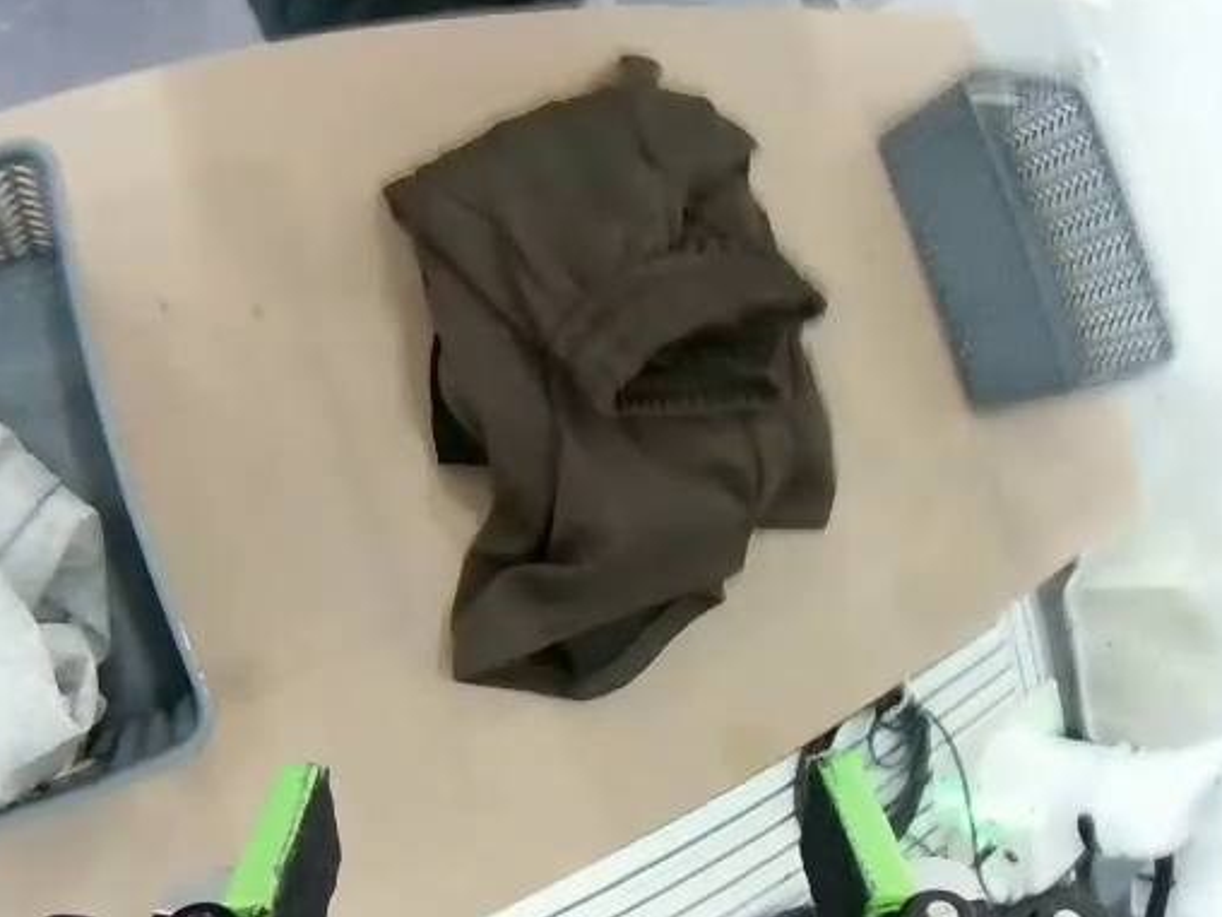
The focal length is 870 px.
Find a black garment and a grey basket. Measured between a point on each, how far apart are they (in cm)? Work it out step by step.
Black garment: pixel (619, 304), depth ~ 42.4 cm
Grey basket: pixel (999, 169), depth ~ 59.2 cm
Difference across the image ~ 36.2 cm
Depth difference = 59.2 - 42.4 = 16.8 cm
Straight-line distance = sqrt(difference across the image**2 + depth difference**2) = sqrt(36.2**2 + 16.8**2) = 39.9 cm
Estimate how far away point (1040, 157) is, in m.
0.749
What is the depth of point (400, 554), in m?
0.519
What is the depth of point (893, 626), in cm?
65.5
